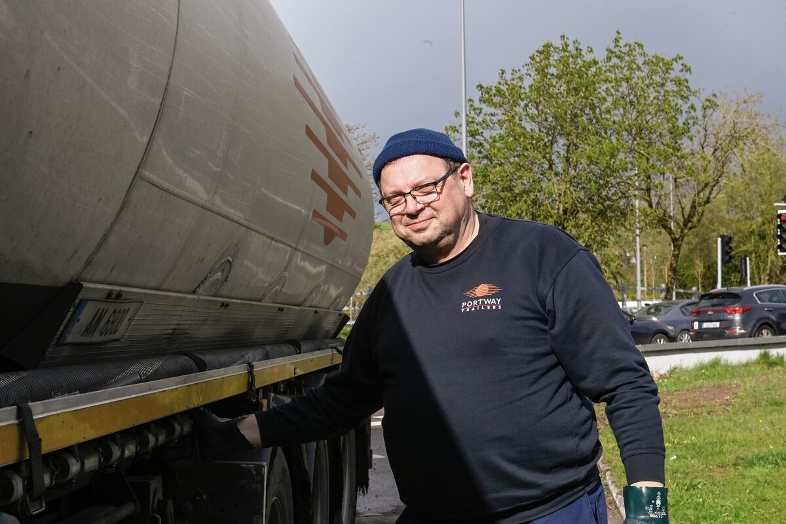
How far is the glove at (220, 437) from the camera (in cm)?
322.0
